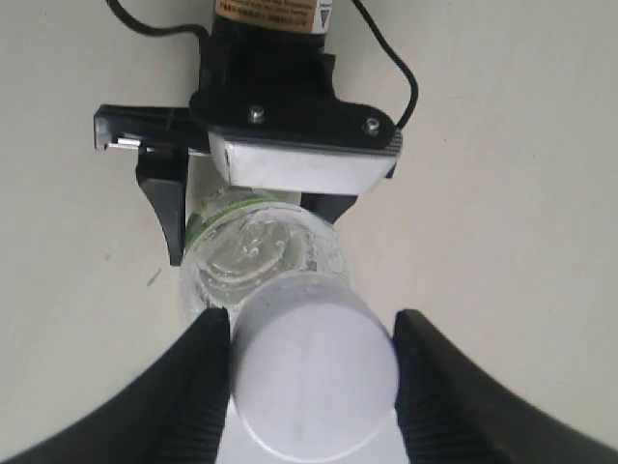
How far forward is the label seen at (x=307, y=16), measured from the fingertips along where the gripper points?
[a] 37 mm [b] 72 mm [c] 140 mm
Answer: c
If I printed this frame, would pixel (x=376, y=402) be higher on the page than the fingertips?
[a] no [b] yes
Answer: a
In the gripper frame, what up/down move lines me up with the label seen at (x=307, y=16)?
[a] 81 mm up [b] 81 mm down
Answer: a
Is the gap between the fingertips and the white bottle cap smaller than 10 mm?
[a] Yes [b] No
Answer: b
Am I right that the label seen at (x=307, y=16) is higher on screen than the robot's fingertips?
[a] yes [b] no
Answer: a
